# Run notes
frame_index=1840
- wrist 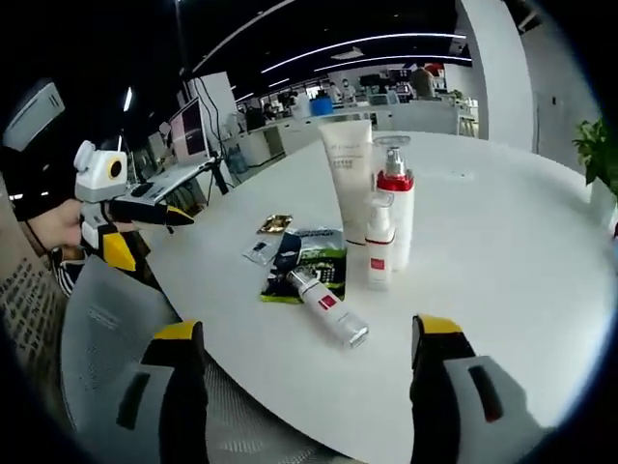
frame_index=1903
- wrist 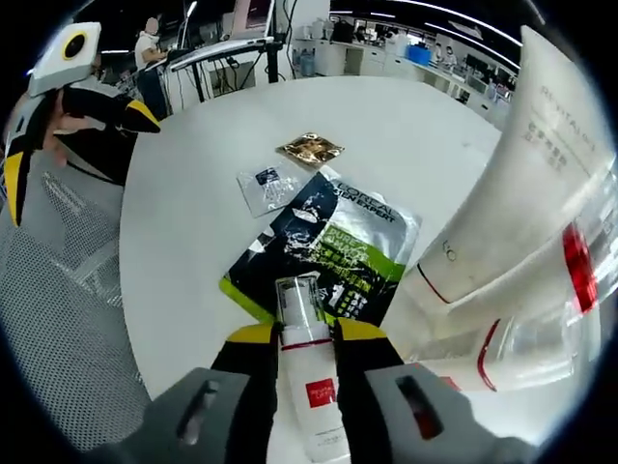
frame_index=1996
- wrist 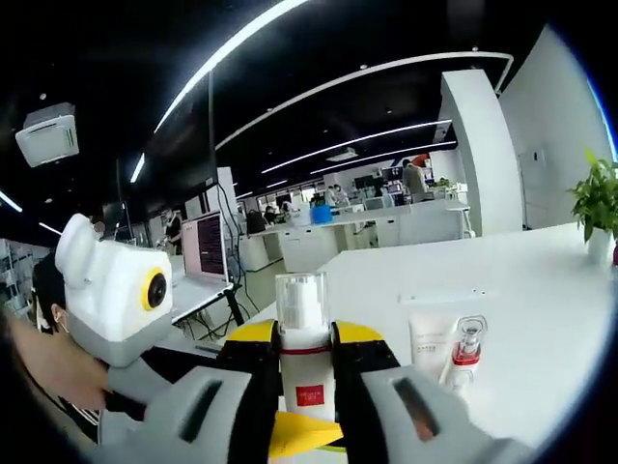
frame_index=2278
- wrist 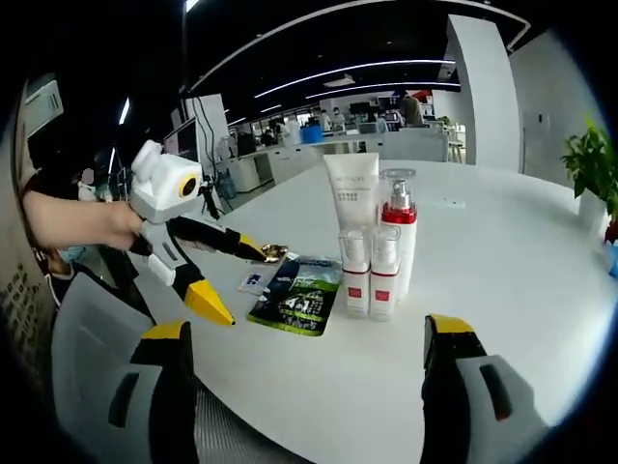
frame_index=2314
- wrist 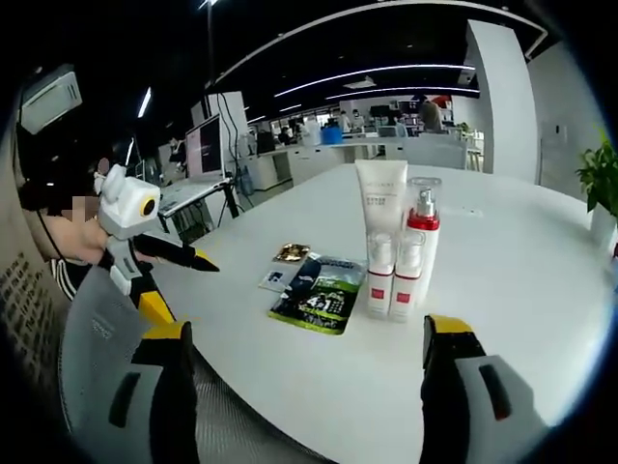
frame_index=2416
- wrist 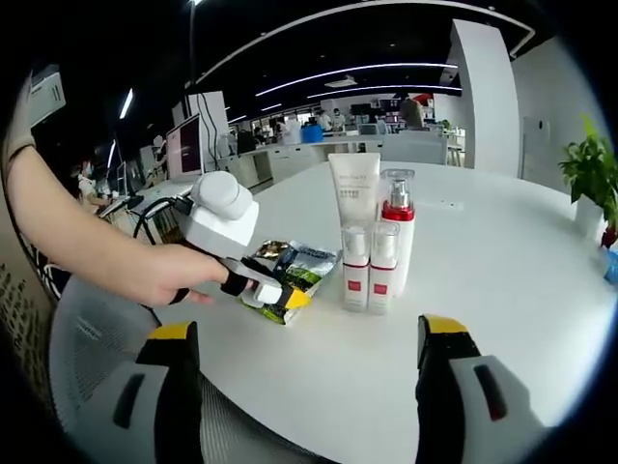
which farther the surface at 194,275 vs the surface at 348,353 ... the surface at 348,353
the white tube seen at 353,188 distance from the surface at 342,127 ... 511 centimeters
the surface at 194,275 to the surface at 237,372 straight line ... 13 centimeters
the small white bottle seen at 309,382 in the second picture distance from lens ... 9 centimeters
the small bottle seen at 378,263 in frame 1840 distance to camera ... 20 centimeters
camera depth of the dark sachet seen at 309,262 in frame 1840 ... 30 centimeters
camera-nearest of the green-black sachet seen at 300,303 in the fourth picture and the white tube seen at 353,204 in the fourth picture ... the white tube
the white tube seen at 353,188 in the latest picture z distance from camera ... 22 centimeters
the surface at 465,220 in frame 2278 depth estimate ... 36 centimeters
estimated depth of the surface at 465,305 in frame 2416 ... 20 centimeters
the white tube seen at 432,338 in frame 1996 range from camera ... 17 centimeters
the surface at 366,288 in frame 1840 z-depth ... 24 centimeters
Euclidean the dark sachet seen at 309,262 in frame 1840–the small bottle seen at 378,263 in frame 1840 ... 12 centimeters
